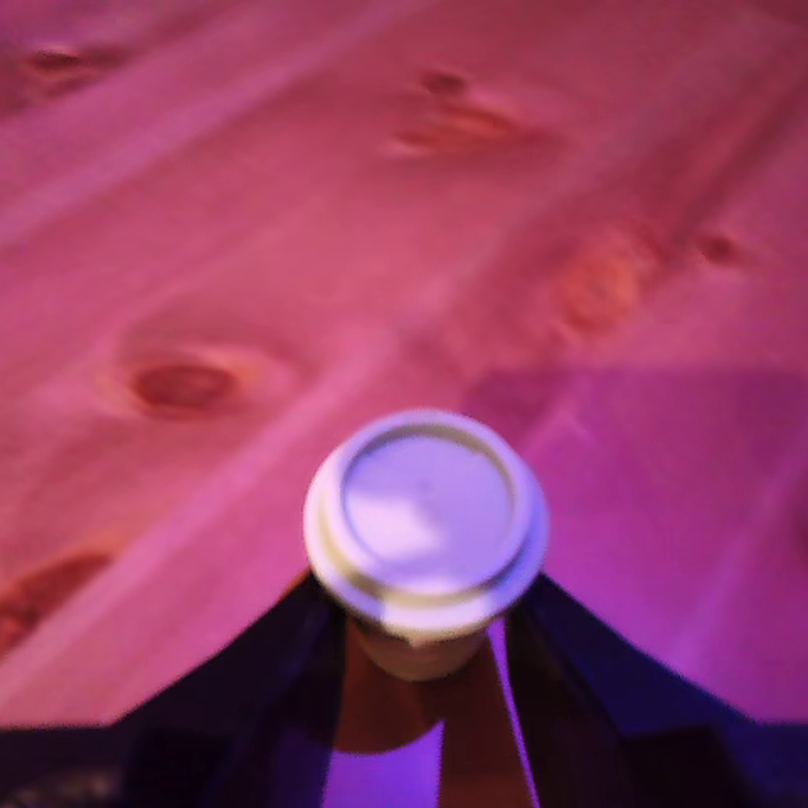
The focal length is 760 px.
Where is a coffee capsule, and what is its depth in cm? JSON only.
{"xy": [425, 514], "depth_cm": 11.0}
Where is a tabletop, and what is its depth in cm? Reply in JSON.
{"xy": [184, 255], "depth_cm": 19.9}
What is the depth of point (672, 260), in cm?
20.9
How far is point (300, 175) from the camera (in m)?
0.222
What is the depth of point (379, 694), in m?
0.135
